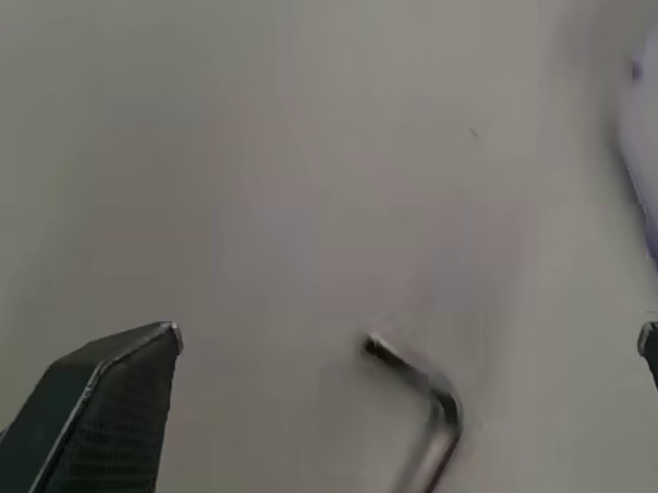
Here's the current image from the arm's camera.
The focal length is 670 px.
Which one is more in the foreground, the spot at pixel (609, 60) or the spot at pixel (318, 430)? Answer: the spot at pixel (318, 430)
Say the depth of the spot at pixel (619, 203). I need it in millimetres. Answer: 174 mm
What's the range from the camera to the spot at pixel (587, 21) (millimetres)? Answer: 194 mm
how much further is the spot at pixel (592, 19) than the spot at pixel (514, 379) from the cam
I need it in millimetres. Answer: 46 mm
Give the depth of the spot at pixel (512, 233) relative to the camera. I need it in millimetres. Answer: 165 mm
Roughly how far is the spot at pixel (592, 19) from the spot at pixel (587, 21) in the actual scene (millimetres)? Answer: 2 mm
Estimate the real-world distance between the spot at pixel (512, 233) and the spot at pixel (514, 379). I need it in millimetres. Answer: 37 mm
